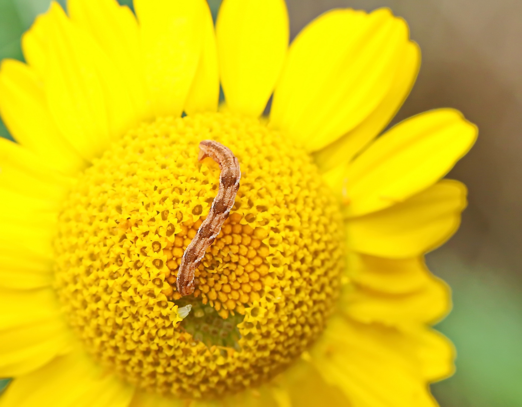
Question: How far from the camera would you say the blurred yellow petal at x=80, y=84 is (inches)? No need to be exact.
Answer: That's 2 inches.

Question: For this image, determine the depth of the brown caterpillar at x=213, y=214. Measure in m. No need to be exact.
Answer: I'd estimate 0.04 meters.

